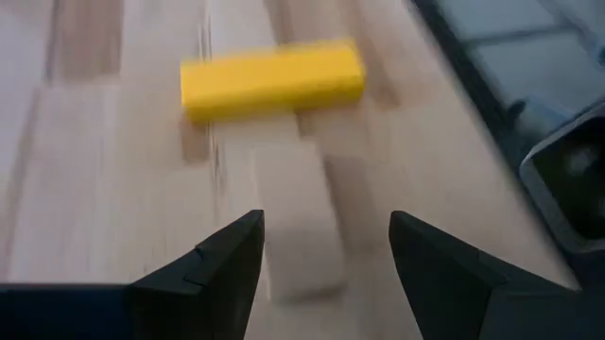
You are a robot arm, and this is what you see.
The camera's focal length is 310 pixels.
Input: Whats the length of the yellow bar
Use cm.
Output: 9.2cm
